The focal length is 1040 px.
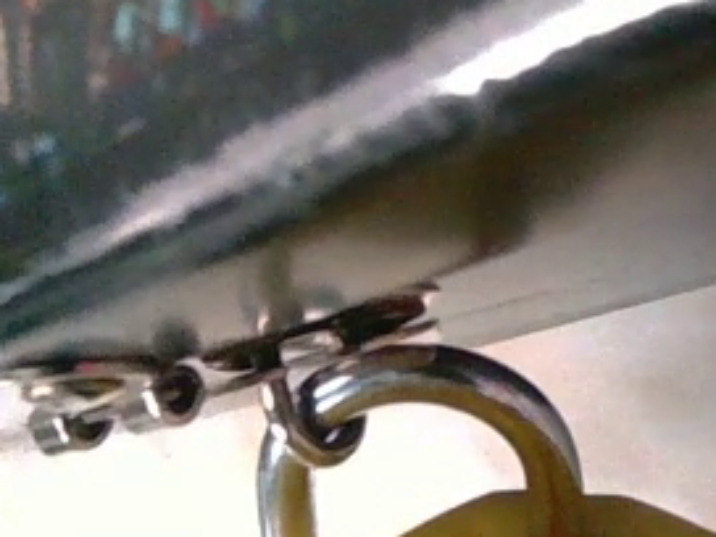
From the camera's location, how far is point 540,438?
8.2 cm

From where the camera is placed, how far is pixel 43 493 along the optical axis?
22.9 cm

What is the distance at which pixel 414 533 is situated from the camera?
8.6 cm

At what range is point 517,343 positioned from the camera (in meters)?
0.135

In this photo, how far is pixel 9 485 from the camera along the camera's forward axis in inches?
9.49

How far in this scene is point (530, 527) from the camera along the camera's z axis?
8.4cm

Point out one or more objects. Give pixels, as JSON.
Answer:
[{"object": "padlock", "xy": [446, 364]}]
